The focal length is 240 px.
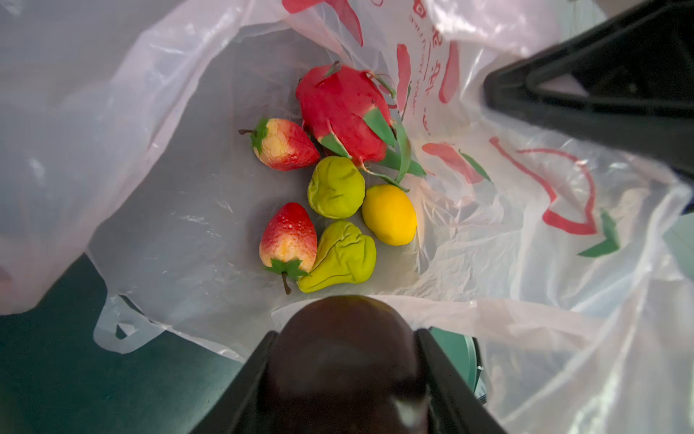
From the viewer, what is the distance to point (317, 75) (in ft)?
0.850

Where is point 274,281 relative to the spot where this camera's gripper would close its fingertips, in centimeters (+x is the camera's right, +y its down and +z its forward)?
(-7.1, 1.6, 15.5)

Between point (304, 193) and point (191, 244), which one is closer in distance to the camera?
point (191, 244)

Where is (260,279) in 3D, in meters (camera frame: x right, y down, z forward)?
(-0.084, 0.063, 0.242)

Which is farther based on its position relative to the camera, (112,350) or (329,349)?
(112,350)

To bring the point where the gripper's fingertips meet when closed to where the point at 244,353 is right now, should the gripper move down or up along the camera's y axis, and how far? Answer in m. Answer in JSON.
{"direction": "down", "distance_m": 0.070}

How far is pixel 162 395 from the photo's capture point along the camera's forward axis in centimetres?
18.6

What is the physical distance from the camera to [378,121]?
10.04 inches

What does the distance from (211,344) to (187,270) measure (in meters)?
0.063

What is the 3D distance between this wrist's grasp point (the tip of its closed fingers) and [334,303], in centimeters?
2.4

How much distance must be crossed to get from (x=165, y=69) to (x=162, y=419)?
0.757ft

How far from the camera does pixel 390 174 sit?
0.326m

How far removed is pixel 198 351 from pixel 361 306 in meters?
0.193

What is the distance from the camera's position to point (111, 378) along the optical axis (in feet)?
0.567

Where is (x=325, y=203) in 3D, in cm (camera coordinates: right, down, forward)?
(-2.0, -0.9, 25.4)

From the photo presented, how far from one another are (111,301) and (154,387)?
6.9 centimetres

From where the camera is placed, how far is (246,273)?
0.776 feet

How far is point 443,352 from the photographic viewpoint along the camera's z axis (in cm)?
8.4

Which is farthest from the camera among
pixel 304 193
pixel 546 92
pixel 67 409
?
pixel 304 193

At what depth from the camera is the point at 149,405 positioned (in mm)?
181

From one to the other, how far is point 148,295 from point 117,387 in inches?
2.33

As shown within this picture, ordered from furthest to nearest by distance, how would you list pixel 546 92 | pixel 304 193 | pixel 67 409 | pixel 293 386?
pixel 304 193
pixel 67 409
pixel 546 92
pixel 293 386

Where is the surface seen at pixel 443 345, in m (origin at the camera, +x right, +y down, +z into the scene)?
(0.087, 0.110, 0.213)

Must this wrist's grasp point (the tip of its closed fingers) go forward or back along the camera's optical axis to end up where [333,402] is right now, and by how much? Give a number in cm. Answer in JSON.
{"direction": "back", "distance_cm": 2.9}

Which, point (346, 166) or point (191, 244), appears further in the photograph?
point (346, 166)

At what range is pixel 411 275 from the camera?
0.938 feet
